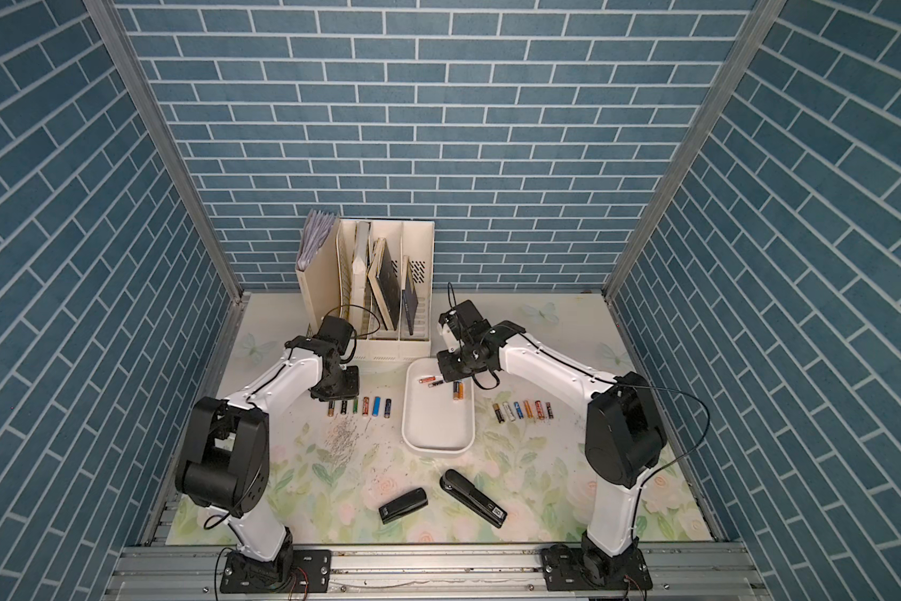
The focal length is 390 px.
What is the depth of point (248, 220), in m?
1.072
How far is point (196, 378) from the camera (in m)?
1.050
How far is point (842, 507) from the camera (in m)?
0.603
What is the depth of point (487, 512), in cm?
79.1
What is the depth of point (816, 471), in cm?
64.0
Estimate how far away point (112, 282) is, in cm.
73.9
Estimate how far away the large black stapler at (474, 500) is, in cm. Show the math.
Physical span: about 15.8 cm
Edge pixels: (442, 475), (506, 524)
Span in the image = sqrt((506 - 442)^2 + (524 - 475)^2) = 81 px
Depth = focal length * physical span / span in the image = 390 * 15.8 / 81 = 76.1 cm
